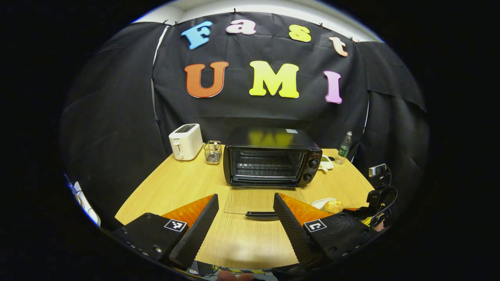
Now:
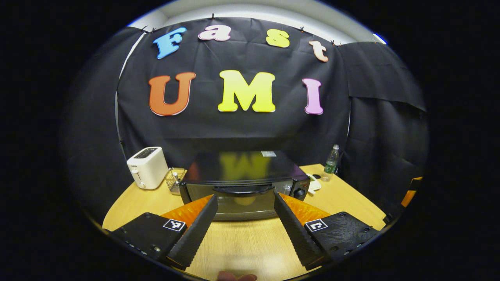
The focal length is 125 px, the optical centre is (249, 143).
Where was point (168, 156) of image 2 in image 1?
[204, 132]
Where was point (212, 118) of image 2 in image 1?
[243, 101]
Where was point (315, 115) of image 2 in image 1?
[335, 104]
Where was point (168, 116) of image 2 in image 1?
[204, 98]
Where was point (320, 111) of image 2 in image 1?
[339, 101]
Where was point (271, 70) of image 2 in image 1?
[295, 62]
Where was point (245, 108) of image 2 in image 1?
[272, 93]
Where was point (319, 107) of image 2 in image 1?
[338, 97]
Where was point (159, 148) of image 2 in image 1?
[197, 125]
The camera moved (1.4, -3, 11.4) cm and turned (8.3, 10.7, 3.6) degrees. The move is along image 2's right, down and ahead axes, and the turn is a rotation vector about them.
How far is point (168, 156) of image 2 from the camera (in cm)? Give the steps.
In image 1: (204, 132)
Lens distortion: too large to triangulate
Depth: about 62.8 cm
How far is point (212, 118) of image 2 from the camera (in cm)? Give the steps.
In image 1: (243, 101)
Lens distortion: too large to triangulate
Depth: about 65.5 cm
